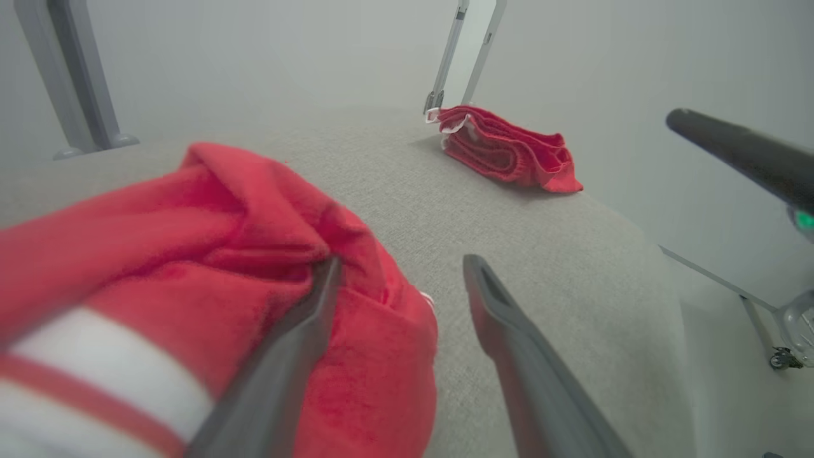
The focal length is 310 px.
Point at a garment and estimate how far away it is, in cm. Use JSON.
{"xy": [516, 154], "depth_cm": 32.2}
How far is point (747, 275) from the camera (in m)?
0.722
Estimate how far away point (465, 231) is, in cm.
25.9
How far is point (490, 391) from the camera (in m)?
0.163
